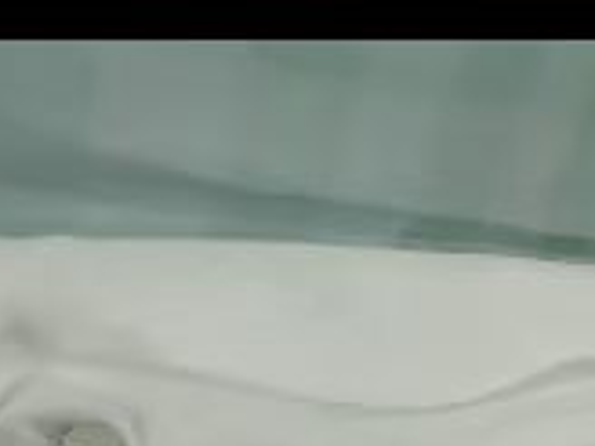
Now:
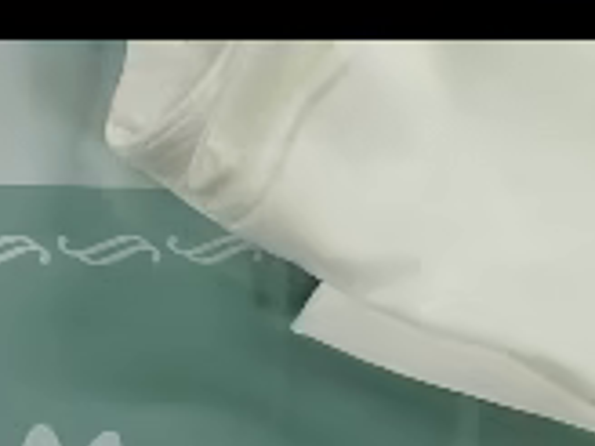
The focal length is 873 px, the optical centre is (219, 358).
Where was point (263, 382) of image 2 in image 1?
out of view
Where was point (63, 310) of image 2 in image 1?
out of view
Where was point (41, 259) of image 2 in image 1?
out of view
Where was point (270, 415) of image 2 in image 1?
out of view
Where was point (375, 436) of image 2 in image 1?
out of view
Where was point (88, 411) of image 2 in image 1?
out of view
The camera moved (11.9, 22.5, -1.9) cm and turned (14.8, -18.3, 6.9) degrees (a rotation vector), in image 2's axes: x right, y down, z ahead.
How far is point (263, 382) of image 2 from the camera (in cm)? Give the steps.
In image 1: out of view, so can't triangulate
Estimated depth ≈ 28.7 cm
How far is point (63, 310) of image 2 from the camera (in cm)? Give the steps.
In image 1: out of view, so can't triangulate
Estimated depth ≈ 25.8 cm
